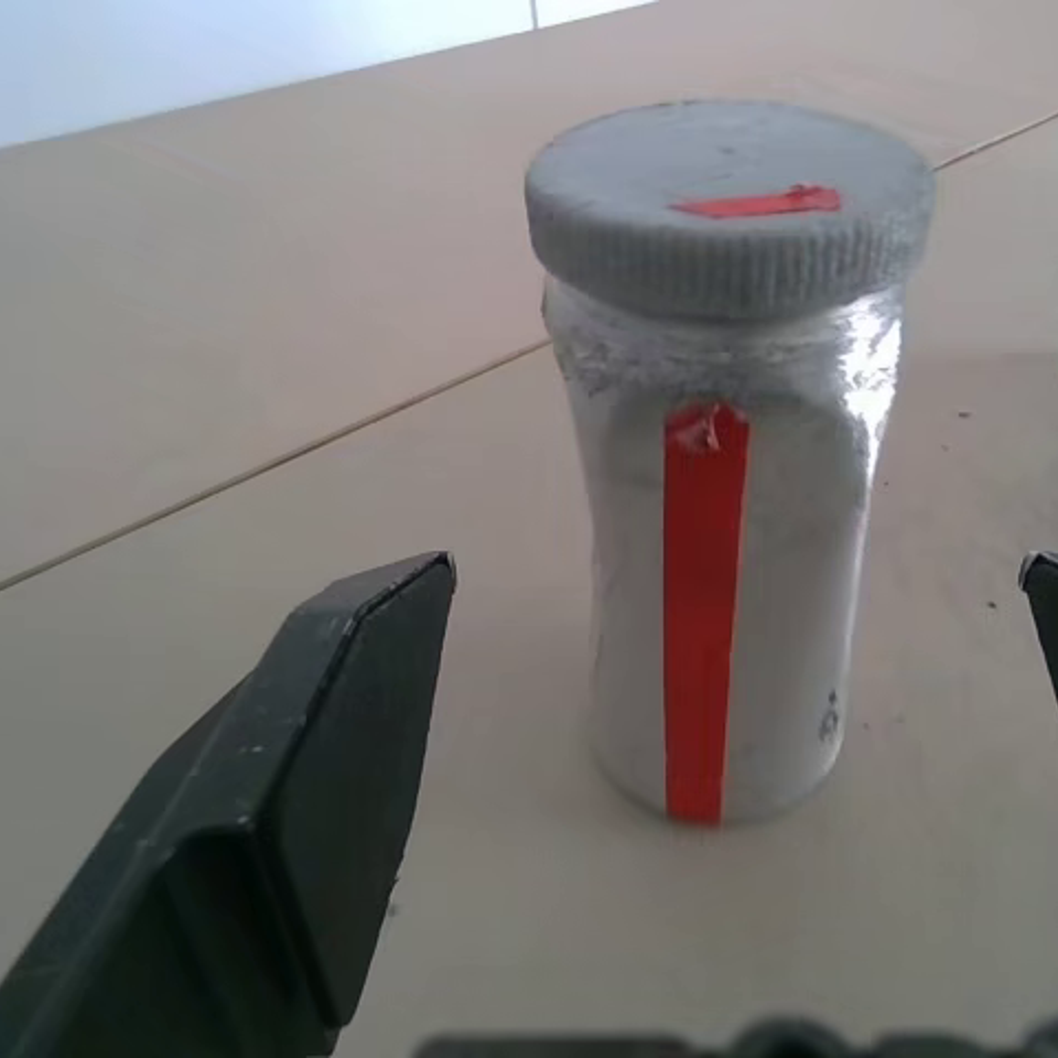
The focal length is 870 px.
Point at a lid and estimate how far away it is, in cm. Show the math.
Position in the image: (719, 210)
Edge pixels: (527, 210), (931, 210)
Size in the image = 931 - 527 = 404 px
True size ≈ 4.7 cm
Depth = focal length · true size / size in the image = 870 · 4.7 / 404 = 10.1 cm
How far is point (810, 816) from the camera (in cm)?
15.3
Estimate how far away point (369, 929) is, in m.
0.074
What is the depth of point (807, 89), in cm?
51.5
